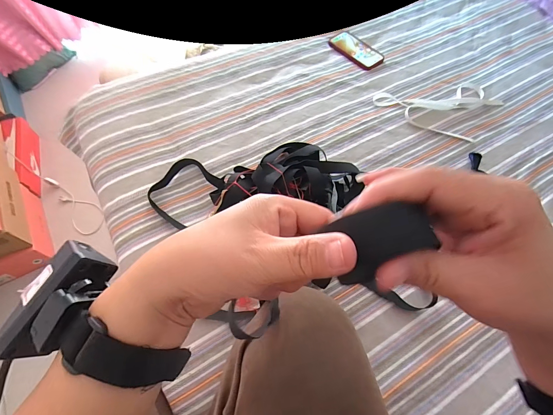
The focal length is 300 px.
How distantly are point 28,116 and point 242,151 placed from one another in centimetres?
138.0

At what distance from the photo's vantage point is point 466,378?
0.494 m

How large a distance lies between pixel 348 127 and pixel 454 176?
63.1 cm

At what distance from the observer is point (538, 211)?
0.146 metres

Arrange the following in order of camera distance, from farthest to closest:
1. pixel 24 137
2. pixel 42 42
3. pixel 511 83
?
pixel 42 42 > pixel 24 137 > pixel 511 83

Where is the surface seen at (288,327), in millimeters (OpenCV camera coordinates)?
(14, 146, 361)

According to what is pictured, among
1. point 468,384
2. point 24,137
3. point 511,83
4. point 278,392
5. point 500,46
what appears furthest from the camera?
point 24,137

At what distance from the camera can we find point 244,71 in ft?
2.685

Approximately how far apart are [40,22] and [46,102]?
1.335 feet

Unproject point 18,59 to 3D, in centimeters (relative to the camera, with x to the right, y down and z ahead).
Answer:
(-125.9, -72.1, 145.4)

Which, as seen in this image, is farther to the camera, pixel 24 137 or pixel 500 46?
pixel 24 137

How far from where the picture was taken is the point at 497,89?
82.3cm

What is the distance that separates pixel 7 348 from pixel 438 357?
57.5 centimetres

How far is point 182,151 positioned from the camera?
0.687m

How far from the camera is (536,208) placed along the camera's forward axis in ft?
0.471

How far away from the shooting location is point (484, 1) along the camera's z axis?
1.029 meters

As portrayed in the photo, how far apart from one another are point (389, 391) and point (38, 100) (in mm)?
1899

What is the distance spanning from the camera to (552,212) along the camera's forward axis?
67.0 cm

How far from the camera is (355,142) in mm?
715

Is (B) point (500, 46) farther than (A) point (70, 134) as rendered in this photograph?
Yes

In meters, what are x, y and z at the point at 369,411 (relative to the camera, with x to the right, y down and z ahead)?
(0.105, 0.230, 0.335)

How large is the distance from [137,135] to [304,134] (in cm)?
39.5

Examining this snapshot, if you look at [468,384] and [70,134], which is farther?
[70,134]
